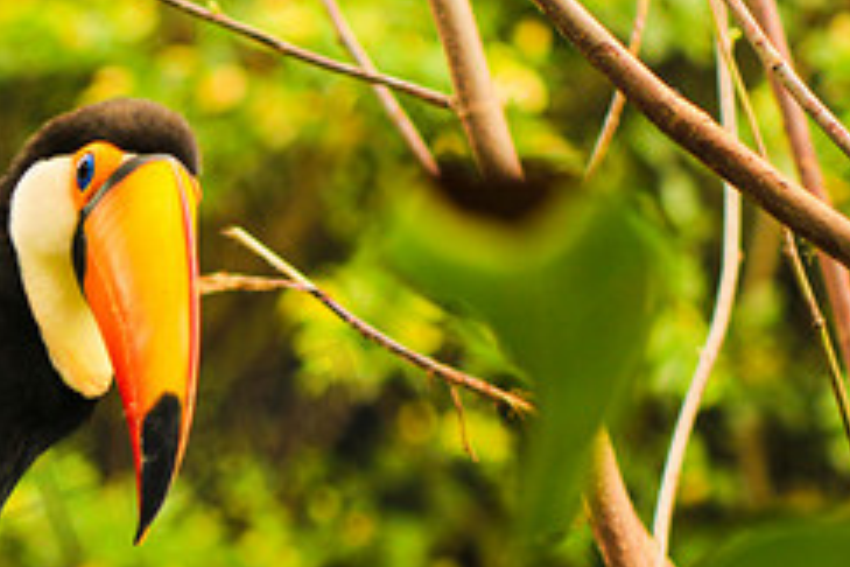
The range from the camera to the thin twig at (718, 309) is 3.9ft.
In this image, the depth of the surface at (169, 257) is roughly 4.4ft.
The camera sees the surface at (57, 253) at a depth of 4.6ft.
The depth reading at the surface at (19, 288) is 4.7ft.
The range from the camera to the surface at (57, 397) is 4.7ft.
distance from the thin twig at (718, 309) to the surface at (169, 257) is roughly 0.9ft
